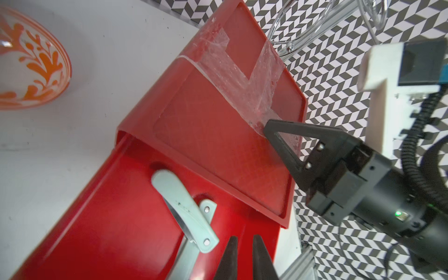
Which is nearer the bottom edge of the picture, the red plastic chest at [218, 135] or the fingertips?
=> The fingertips are nearer the bottom of the picture than the red plastic chest at [218, 135].
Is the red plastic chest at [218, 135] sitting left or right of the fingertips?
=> Confirmed: left.
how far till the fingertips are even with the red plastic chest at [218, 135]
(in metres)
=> I'd say 0.070 m.
